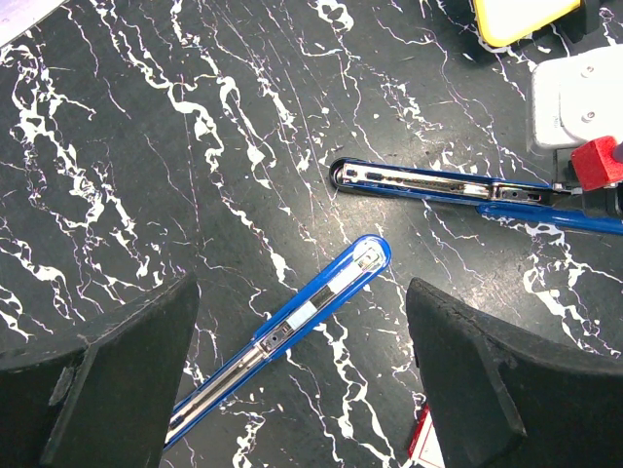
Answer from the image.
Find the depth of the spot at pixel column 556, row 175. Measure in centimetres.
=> 17.8 cm.
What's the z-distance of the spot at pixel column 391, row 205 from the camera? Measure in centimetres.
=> 35.9 cm.
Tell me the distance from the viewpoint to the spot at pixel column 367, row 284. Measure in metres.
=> 0.358 m.
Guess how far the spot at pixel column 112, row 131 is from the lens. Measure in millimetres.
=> 387 mm.
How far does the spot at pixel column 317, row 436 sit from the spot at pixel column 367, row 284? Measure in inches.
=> 5.9 in.
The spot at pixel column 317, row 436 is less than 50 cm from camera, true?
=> Yes.
